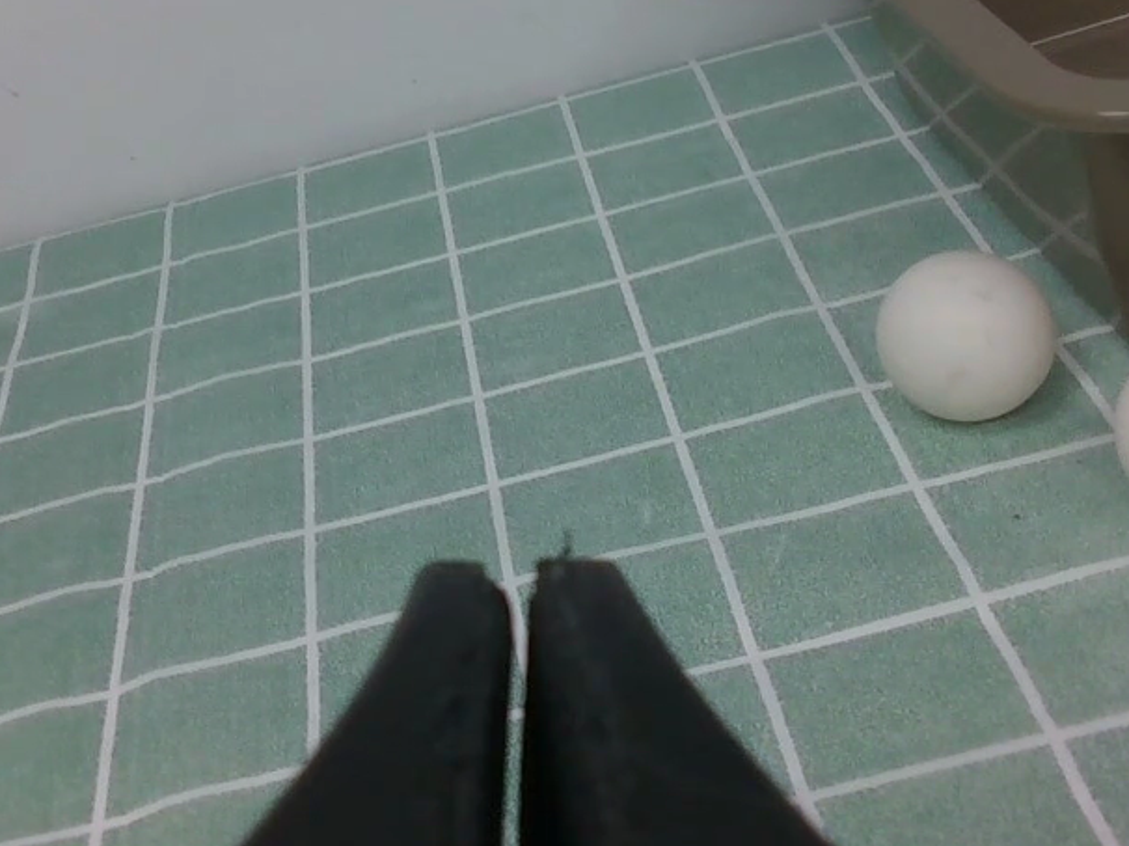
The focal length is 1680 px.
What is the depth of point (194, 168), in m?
0.602
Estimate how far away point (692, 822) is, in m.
0.082
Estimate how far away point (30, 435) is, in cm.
49.2
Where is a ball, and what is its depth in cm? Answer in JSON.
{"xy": [965, 334], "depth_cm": 37.9}
